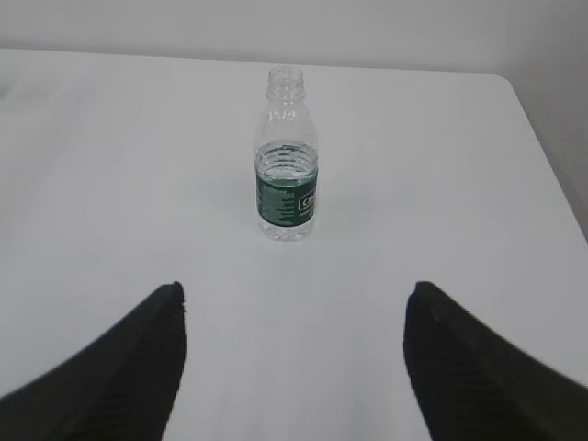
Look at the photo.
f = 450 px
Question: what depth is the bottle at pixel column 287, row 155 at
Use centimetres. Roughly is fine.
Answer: 42 centimetres from the camera.

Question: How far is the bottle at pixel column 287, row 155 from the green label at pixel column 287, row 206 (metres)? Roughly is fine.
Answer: Best guess: 0.05 metres.

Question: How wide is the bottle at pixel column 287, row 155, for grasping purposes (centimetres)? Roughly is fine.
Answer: About 6 centimetres, judging by the image.

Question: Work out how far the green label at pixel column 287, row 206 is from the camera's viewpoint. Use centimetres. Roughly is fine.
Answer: 45 centimetres or so.

